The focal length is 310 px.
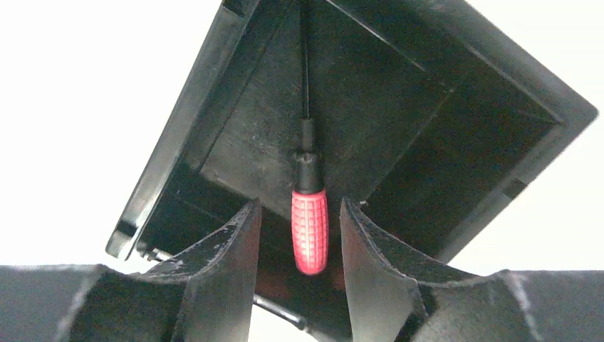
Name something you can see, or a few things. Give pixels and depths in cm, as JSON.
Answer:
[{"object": "red-handled screwdriver", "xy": [310, 231], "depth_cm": 18.4}, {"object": "black bin", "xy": [186, 117], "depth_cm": 11.7}]

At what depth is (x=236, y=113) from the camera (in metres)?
0.17

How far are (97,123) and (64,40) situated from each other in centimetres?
4.4

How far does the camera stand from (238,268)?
93mm

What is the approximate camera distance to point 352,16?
15.2cm

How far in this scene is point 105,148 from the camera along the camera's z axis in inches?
7.06

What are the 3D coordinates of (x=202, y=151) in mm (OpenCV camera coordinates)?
(-60, -12, 181)

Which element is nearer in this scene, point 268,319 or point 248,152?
point 248,152

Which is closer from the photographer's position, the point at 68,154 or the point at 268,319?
the point at 68,154

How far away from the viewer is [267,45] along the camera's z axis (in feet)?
0.52

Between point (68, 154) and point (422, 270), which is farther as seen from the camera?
point (68, 154)

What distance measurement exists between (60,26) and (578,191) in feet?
1.03

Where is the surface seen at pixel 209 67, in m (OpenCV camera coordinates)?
(-0.034, -0.037, 0.110)

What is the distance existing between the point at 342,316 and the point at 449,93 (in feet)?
0.47

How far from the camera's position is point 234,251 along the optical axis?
0.288 feet

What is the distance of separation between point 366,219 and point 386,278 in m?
0.05

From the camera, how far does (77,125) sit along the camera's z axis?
17.3 cm

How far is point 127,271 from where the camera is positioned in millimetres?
217
